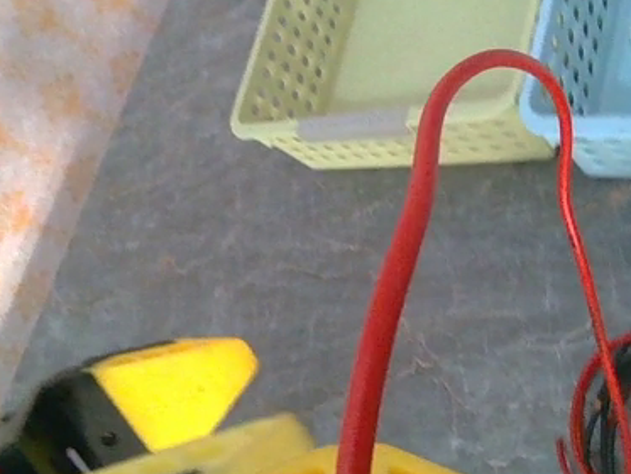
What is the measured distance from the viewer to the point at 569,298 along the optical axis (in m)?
0.35

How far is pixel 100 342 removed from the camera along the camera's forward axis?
602 mm

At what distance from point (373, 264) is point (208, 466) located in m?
0.29

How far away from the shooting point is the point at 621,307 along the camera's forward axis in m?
0.33

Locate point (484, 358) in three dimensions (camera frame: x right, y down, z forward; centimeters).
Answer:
(9.6, 6.9, 37.2)

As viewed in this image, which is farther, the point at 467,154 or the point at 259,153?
the point at 259,153

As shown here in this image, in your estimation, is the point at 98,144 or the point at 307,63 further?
the point at 98,144

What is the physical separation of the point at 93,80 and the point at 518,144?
1.879ft

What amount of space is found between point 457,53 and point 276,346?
243mm

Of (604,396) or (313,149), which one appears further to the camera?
(313,149)

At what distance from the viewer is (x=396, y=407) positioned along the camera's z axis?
395 millimetres

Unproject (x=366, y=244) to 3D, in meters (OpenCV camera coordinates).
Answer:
(0.035, 0.005, 0.454)

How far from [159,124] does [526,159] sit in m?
0.40

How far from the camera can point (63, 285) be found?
0.68 m

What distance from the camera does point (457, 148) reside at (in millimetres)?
400

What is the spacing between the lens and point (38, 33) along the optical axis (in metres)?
0.73

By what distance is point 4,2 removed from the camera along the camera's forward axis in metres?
0.70
